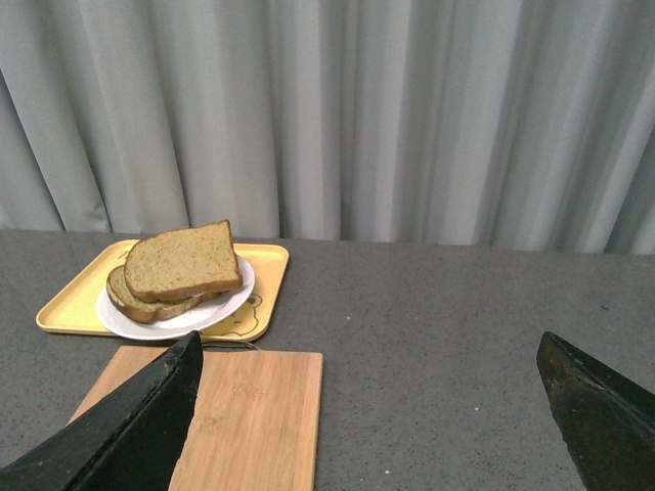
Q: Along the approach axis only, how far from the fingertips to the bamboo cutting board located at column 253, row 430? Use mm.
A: Looks like 168 mm.
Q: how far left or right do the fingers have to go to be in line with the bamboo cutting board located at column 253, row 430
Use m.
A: Should be 0.078 m to the left.
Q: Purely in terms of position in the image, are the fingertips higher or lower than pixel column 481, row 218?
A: In the image, the fingertips appear lower than pixel column 481, row 218.
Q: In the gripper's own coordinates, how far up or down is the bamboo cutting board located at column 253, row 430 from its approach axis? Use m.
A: Move the gripper 0.266 m down.
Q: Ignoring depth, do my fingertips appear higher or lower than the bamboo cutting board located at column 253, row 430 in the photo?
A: In the photo, the fingertips appear higher than the bamboo cutting board located at column 253, row 430.
